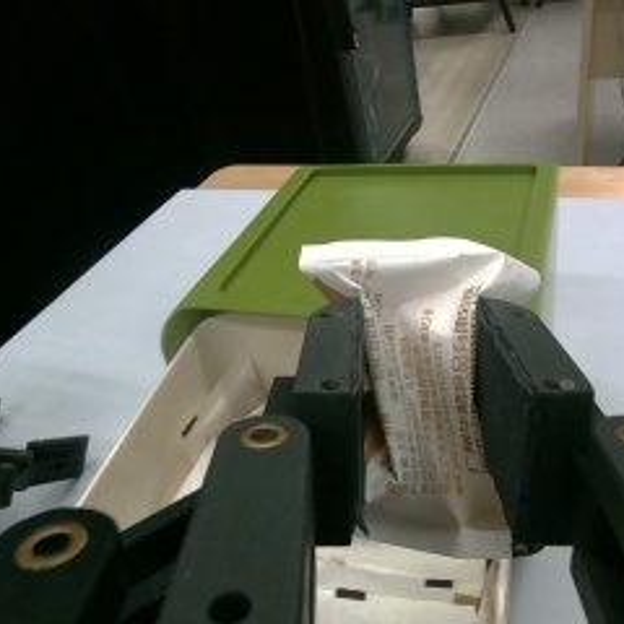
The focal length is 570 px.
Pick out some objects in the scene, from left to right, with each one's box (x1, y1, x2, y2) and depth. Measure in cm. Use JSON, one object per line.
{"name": "white plastic box", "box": [78, 315, 510, 624], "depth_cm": 24.1}
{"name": "green plastic lid", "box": [161, 164, 556, 361], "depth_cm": 24.4}

